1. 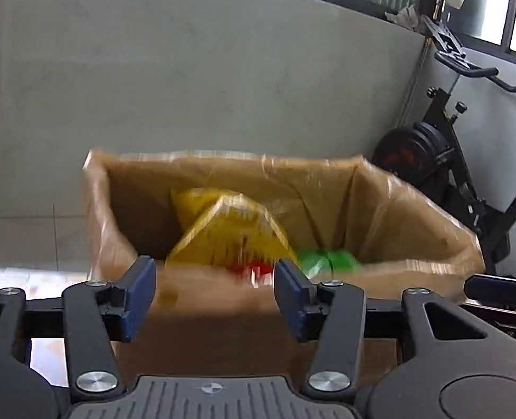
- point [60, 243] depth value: 1.43 m
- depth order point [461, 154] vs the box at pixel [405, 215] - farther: Point [461, 154]
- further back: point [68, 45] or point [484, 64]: Point [484, 64]
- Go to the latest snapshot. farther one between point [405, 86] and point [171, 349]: Point [405, 86]
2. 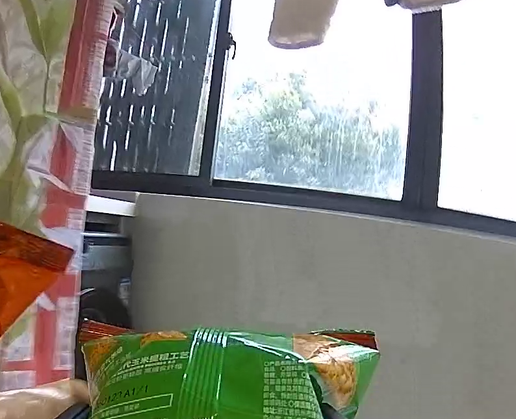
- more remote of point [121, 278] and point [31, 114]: Point [121, 278]
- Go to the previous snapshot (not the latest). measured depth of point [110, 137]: 1.36 m
